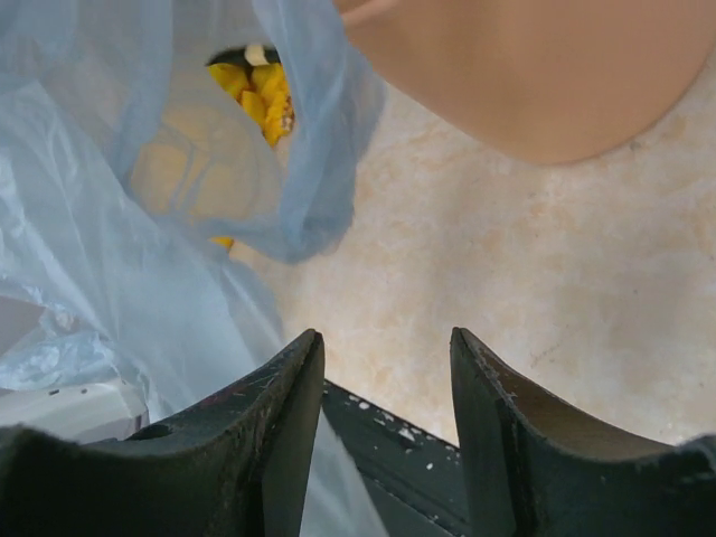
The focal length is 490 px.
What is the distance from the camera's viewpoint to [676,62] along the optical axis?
11.22 inches

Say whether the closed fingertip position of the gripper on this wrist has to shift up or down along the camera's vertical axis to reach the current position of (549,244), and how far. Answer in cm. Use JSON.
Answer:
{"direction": "up", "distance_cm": 4.1}

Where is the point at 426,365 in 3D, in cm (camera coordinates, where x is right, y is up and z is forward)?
(6.4, -8.8, 43.8)

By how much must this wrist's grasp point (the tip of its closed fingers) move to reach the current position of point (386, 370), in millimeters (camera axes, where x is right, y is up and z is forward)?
(19, -78, 322)

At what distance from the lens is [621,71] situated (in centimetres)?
26.9

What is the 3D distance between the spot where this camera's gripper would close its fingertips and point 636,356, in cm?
24.8

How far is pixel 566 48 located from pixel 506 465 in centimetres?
23.6

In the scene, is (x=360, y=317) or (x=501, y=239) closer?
(x=501, y=239)

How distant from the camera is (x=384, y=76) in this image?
291 mm

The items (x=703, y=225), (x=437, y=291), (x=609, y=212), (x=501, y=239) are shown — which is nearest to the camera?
(x=703, y=225)

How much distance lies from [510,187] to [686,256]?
0.15m

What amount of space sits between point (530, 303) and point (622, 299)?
70 mm

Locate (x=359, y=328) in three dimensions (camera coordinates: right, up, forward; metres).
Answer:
(0.003, -0.063, 0.510)

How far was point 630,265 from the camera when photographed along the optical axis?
32.8cm

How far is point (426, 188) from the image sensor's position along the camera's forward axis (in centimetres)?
48.3

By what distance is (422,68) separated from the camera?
0.26m

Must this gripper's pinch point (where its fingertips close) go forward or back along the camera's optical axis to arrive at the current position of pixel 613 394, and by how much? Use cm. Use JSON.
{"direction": "forward", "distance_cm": 17.1}

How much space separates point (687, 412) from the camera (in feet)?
0.94

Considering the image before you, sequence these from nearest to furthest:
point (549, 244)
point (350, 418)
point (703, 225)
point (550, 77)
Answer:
1. point (550, 77)
2. point (703, 225)
3. point (549, 244)
4. point (350, 418)

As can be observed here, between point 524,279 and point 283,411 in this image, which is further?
point 524,279

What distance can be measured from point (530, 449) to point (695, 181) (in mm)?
331

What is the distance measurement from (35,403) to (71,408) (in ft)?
0.10

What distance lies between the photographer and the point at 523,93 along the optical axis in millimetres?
273

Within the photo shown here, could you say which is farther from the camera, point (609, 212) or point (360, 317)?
point (360, 317)

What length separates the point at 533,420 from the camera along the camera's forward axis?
0.08 m

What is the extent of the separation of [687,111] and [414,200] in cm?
24.7

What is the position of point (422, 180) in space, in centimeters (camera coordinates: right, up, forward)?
(6.6, 8.9, 48.9)
